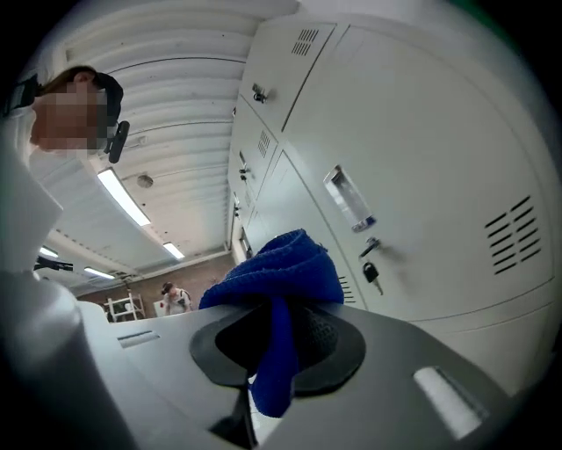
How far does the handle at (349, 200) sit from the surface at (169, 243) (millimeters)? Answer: 4170
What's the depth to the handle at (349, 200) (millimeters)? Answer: 204
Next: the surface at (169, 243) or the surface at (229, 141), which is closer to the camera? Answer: surface at (229, 141)
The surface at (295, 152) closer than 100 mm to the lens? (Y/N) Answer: N.
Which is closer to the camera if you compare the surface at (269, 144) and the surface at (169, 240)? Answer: surface at (269, 144)
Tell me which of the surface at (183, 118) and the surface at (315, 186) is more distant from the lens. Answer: surface at (183, 118)
